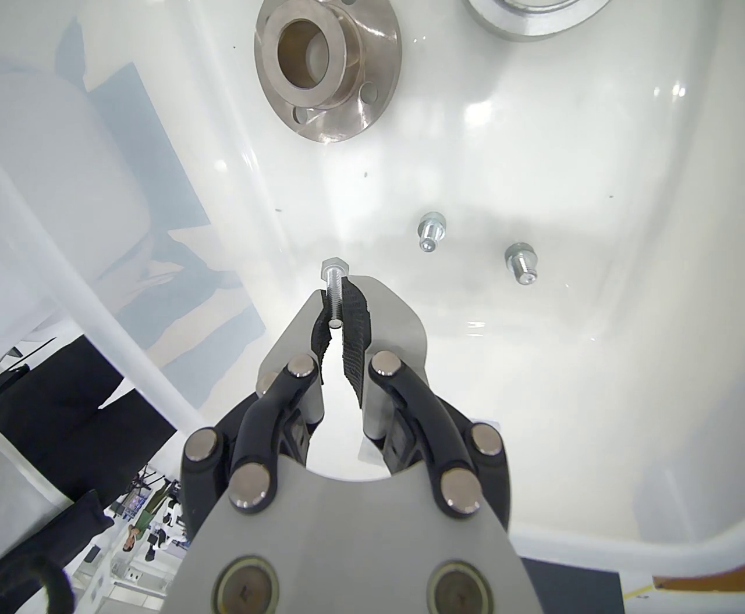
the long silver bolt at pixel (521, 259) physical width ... 0.5 in
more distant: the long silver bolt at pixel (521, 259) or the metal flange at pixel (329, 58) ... The long silver bolt
